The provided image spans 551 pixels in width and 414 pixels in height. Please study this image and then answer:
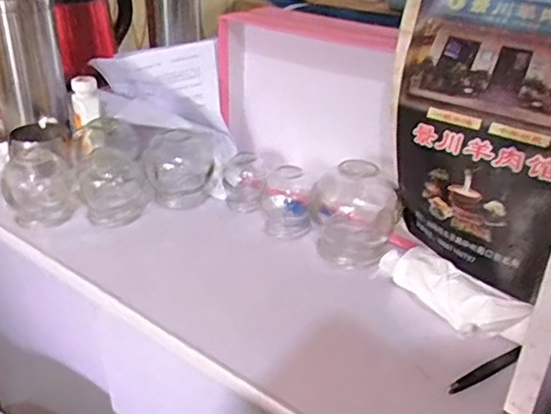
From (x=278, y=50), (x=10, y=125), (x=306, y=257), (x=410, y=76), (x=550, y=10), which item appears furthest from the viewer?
(x=10, y=125)

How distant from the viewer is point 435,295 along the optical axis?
50.0cm

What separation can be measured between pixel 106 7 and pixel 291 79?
0.527m

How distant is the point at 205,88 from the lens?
67.8 centimetres

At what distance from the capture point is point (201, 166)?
0.712m

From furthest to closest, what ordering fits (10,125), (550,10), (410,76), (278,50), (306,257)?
(10,125), (278,50), (306,257), (410,76), (550,10)

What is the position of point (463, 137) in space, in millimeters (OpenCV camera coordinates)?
(158, -59, 485)

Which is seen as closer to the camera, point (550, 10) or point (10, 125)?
point (550, 10)

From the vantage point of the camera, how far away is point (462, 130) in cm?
49.0

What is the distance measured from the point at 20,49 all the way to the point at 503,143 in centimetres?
60.1

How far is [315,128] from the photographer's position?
68.3 cm

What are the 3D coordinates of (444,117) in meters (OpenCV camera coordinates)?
(0.146, -0.077, 0.497)

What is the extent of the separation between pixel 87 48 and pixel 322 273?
68.0 centimetres

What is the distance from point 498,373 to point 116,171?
0.422 meters

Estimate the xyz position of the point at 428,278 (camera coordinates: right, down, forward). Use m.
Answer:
(0.136, 0.063, 0.511)

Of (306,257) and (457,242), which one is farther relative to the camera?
(306,257)

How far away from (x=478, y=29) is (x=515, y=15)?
0.030m

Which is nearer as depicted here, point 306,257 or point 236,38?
point 306,257

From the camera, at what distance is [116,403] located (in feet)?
2.166

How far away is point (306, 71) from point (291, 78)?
25mm

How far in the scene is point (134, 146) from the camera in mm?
726

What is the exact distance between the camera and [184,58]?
691 millimetres

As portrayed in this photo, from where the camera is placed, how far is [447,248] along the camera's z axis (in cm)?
51.1
